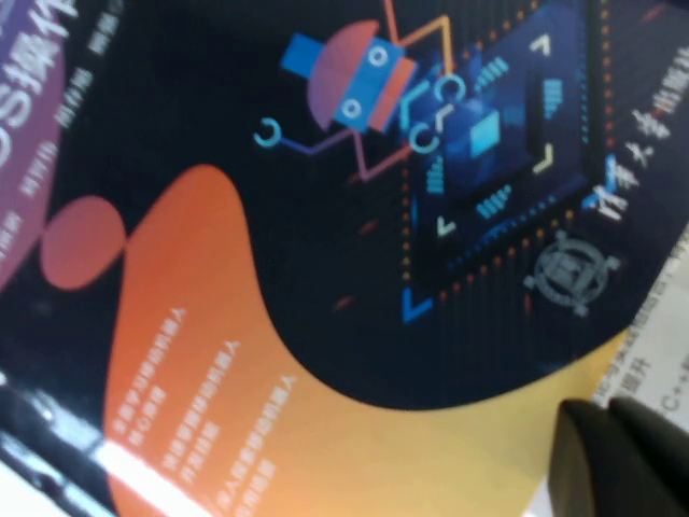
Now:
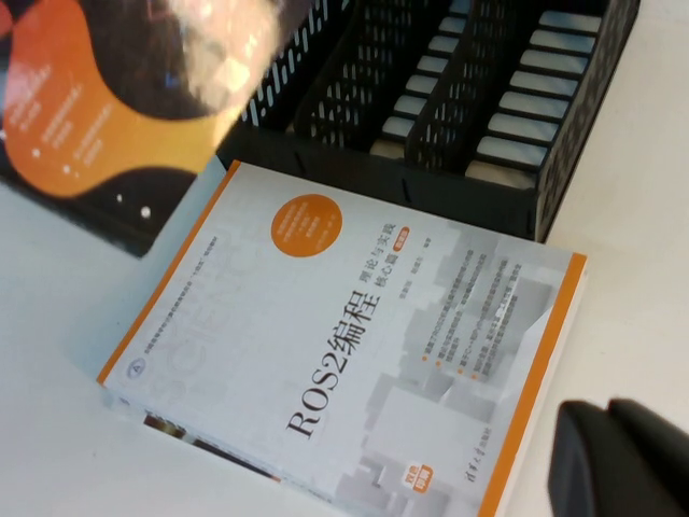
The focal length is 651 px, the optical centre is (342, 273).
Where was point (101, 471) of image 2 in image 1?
out of view
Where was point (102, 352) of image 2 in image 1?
out of view
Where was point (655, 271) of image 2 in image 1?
out of view
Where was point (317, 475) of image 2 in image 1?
out of view
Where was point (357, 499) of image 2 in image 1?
out of view
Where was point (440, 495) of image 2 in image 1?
out of view
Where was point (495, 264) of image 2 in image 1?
out of view
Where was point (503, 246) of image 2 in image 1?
out of view
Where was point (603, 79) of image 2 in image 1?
out of view
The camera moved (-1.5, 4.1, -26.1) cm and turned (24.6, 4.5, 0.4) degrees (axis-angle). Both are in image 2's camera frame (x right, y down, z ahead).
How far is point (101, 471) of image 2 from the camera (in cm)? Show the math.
In image 1: out of view, so can't triangulate
Depth by eye ~ 44.8 cm
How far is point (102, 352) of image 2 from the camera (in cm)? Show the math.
In image 1: out of view, so can't triangulate
Depth by eye ~ 49.6 cm
